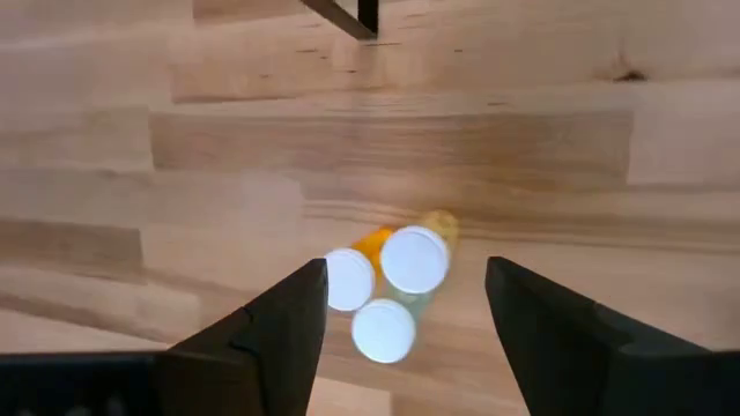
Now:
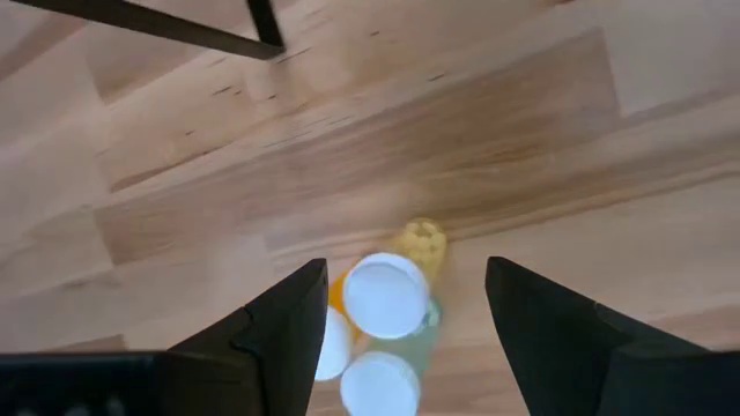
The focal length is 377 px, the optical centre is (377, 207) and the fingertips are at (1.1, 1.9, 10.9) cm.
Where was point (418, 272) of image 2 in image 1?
[445, 249]
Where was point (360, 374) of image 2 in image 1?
[372, 314]
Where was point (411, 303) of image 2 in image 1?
[433, 270]
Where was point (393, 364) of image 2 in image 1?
[401, 314]
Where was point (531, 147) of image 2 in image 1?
[548, 182]
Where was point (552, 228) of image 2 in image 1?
[547, 250]
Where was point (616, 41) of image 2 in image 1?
[642, 125]
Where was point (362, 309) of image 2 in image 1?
[393, 263]
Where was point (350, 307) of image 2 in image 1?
[384, 260]
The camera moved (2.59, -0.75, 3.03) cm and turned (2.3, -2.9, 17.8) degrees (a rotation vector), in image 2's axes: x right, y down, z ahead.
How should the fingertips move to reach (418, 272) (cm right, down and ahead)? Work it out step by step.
Match in image 1: (445, 249)
Lens distortion: small
With the camera's turn undone = (445, 249) rotated by (-2.3, 2.9, -17.8) degrees = (477, 239)
Shift in x = 477 - 418 = 59 px
Pixels from centre = 477 - 377 = 100 px
Depth = (focal length × move right - pixels from centre × move ahead) / shift = (377 × 2.59 - 100 × 3.03) / 59 = (976.43 - 303) / 59 = 673.43 / 59 = 11.4 cm
Right of the camera = (x - centre x) × depth / focal length = (418 - 377) × 11.4 / 377 = 1.2 cm
Down from the camera = (y - centre y) × depth / focal length = (272 - 207) × 11.4 / 377 = 2.0 cm
From the fingertips = (right, down, depth) - fingertips = (1.2, 2.0, 11.4) - (1.1, 1.9, 10.9) = (0.1, 0.1, 0.5) cm
Is that point where the fingertips would close? yes
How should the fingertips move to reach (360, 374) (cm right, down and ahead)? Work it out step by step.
Match in image 1: (372, 314)
Lens distortion: small
With the camera's turn undone = (372, 314) rotated by (-2.3, 2.9, -17.8) degrees = (427, 324)
Shift in x = 427 - 360 = 67 px
Pixels from centre = 427 - 377 = 50 px
Depth = (focal length × move right - pixels from centre × move ahead) / shift = (377 × 2.59 - 50 × 3.03) / 67 = (976.43 - 151.5) / 67 = 824.93 / 67 = 12.3 cm
Right of the camera = (x - centre x) × depth / focal length = (360 - 377) × 12.3 / 377 = -0.6 cm
Down from the camera = (y - centre y) × depth / focal length = (374 - 207) × 12.3 / 377 = 5.4 cm
From the fingertips = (right, down, depth) - fingertips = (-0.6, 5.4, 12.3) - (1.1, 1.9, 10.9) = (-1.7, 3.5, 1.4) cm
Is that point where the fingertips would close? no
